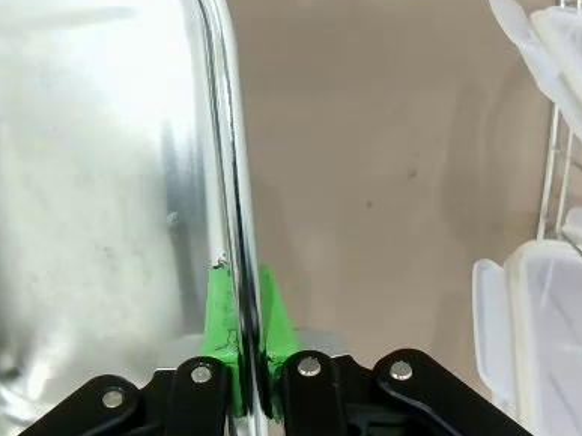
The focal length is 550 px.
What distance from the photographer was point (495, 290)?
0.733 feet

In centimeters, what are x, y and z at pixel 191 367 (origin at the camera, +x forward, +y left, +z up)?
(10.6, 2.0, -3.0)

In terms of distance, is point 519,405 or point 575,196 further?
point 575,196

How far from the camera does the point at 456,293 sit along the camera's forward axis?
0.29 meters

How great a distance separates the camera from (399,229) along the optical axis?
276 mm

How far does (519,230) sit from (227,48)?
212mm

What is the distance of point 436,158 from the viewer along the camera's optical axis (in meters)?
0.26

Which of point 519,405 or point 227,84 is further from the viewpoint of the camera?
point 519,405

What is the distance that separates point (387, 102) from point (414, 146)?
2.5 centimetres

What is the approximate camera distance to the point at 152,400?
0.10 m

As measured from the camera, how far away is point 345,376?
0.11m

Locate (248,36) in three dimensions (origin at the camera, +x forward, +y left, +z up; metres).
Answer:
(0.247, 0.020, 0.085)

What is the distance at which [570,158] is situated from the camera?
25.3cm

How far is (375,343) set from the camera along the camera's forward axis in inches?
11.88

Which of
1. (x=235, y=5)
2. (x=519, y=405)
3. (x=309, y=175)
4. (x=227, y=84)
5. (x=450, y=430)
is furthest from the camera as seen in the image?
(x=309, y=175)

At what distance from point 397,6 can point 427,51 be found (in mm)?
25

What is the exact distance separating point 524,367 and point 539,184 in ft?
0.34

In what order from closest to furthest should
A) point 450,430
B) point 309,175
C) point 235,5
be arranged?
point 450,430, point 235,5, point 309,175

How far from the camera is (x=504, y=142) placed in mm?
254

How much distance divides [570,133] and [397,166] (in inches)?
3.61

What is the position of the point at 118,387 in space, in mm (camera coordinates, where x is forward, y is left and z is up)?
(99, 33, -33)

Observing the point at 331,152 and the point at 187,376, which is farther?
the point at 331,152

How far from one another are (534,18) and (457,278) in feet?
0.46
